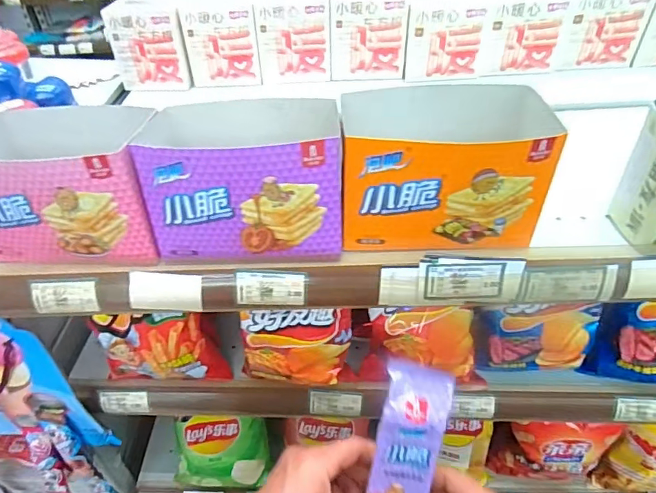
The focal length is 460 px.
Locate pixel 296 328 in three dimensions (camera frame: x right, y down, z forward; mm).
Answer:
(-31, 80, 444)

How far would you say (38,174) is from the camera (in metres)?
0.334

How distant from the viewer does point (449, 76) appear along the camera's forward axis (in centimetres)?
69.6

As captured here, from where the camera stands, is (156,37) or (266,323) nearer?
(266,323)

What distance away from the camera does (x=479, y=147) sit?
33.3 cm

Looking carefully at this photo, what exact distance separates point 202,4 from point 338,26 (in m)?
0.200

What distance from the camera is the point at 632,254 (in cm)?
38.9

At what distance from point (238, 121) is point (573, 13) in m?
0.514

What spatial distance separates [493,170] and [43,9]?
7.667ft

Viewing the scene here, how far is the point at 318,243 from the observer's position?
386 mm

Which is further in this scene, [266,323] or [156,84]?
[156,84]

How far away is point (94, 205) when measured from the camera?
355mm

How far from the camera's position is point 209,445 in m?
0.652

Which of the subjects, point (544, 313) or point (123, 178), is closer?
point (123, 178)

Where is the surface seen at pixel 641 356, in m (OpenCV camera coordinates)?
(0.318, 0.112, 0.491)

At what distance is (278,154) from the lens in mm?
331

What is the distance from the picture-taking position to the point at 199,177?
0.341m

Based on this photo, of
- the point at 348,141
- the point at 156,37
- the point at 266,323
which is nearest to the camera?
the point at 348,141

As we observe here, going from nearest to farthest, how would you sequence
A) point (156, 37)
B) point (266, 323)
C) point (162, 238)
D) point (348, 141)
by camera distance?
point (348, 141), point (162, 238), point (266, 323), point (156, 37)

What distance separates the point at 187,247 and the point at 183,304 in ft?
0.172

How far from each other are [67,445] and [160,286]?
0.312m

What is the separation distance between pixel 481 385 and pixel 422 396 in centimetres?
25.8

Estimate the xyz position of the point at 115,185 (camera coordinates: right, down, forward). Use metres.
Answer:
(-0.167, -0.048, 0.346)
